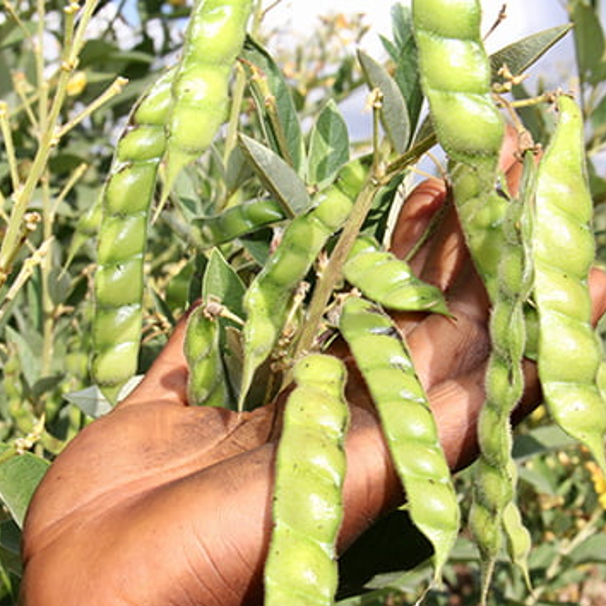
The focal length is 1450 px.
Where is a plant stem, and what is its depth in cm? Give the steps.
Location: (338, 262)
Endpoints: (295, 358), (377, 172)
Size in pixels = √((377 - 295)² + (358 - 172)²) = 203 px
Real size ≈ 4.9 cm
Distance from the camera = focal length × real size / size in pixels = 1450 × 4.9 / 203 = 35.0 cm
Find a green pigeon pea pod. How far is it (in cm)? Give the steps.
Location: (497, 415)
Endpoints: (483, 603), (531, 175)
Size in pixels = √((531 - 483)² + (603 - 175)²) = 431 px
Real size ≈ 9.4 cm
Distance from the camera = focal length × real size / size in pixels = 1450 × 9.4 / 431 = 31.6 cm
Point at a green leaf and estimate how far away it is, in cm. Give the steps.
Location: (279, 108)
Endpoints: (250, 38), (298, 168)
Size in pixels = √((298 - 250)² + (168 - 38)²) = 139 px
Real size ≈ 3.6 cm
Distance from the camera = focal length × real size / size in pixels = 1450 × 3.6 / 139 = 37.6 cm
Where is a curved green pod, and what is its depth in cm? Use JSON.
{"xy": [569, 288], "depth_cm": 32.3}
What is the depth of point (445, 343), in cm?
35.2
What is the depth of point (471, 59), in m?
0.31
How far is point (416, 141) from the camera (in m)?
0.34
